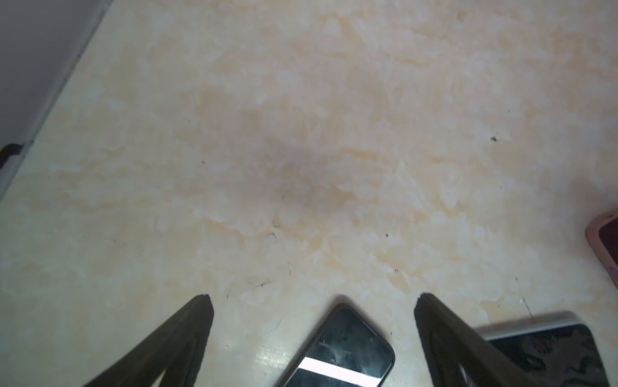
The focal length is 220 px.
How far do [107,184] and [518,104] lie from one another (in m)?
0.53

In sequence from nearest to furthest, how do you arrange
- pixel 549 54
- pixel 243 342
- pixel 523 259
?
pixel 243 342 → pixel 523 259 → pixel 549 54

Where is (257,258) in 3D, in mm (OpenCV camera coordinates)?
(-59, 74, 235)

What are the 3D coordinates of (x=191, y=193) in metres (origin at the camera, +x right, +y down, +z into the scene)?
(-0.138, 0.010, 0.245)

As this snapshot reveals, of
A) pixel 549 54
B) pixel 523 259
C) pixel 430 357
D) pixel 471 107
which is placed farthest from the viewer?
pixel 549 54

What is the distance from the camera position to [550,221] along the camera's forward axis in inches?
10.31

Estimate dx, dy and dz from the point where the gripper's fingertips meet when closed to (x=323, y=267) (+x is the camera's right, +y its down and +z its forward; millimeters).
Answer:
(13, 34, 142)

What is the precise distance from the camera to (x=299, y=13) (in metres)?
0.31

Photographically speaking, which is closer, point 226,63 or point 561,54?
point 226,63

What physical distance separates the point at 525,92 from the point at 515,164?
106 millimetres

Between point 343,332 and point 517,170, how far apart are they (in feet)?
0.93

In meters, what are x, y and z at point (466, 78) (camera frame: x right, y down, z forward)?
(0.212, -0.136, 0.298)

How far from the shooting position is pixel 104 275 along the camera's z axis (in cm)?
22.3

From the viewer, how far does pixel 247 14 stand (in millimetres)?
300

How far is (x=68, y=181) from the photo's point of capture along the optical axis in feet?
0.79

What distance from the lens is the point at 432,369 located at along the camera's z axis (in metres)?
0.09

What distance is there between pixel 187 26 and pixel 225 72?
86 mm

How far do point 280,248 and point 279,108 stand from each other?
15.9cm

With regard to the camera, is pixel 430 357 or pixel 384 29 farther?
pixel 384 29

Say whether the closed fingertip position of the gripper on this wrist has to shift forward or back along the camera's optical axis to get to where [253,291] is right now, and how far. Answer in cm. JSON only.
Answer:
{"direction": "forward", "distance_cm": 13.4}

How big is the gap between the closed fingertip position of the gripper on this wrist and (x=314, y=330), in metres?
0.16

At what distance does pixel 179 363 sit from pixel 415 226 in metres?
0.24

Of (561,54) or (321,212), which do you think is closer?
(321,212)

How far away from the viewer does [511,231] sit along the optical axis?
0.842 feet

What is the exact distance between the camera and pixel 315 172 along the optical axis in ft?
0.85

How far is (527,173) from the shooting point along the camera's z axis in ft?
0.90

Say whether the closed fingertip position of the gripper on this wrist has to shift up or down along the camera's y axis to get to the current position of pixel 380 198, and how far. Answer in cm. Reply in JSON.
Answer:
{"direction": "up", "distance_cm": 3.5}
